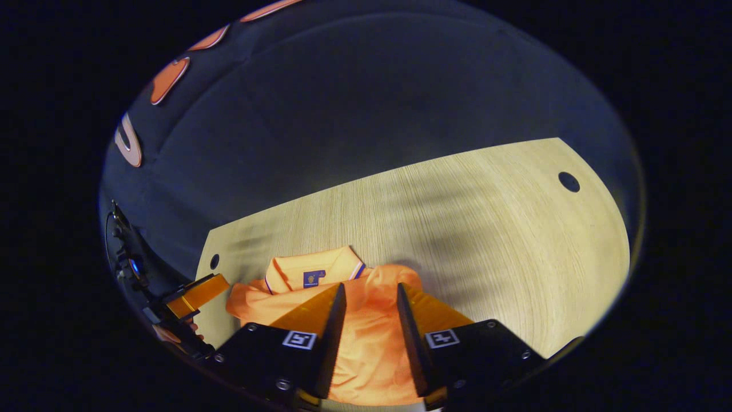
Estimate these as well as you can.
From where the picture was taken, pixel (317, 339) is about 63 mm away.
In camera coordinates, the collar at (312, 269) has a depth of 249 mm.
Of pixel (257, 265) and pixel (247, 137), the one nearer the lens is pixel (247, 137).
